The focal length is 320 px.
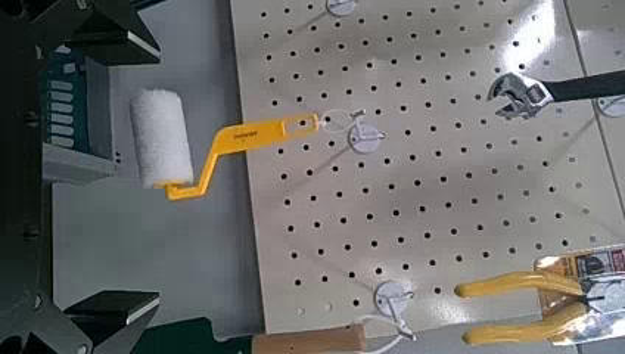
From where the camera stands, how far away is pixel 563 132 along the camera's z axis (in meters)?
0.354

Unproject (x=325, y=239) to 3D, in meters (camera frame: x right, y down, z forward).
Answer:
(0.012, 0.066, 0.348)

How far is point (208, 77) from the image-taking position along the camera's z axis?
0.412 meters

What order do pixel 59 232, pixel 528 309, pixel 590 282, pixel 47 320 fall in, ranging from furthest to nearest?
pixel 59 232, pixel 528 309, pixel 590 282, pixel 47 320

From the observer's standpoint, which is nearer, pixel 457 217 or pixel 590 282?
pixel 590 282

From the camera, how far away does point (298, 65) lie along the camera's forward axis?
37.8 cm

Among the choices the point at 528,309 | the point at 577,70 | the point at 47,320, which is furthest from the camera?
the point at 577,70

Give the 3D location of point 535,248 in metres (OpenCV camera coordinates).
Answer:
(0.237, 0.074, 0.338)

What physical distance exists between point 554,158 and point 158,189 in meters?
0.465

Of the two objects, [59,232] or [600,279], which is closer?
[600,279]

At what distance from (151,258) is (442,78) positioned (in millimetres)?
408

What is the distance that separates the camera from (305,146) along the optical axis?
365 millimetres

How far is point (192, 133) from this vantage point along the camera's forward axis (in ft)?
1.324

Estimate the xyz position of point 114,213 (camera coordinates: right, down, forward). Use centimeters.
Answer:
(-25.0, 4.3, 39.6)

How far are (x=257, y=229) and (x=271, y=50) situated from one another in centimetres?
21.2

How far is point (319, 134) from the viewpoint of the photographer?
1.197 feet

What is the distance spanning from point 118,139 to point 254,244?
22.2 centimetres

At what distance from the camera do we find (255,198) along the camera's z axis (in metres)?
0.358

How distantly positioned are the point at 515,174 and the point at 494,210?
4.6cm

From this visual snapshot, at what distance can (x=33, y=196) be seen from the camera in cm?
6.9

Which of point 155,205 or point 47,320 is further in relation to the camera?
point 155,205

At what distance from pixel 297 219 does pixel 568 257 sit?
0.245 m

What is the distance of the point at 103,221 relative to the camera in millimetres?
396
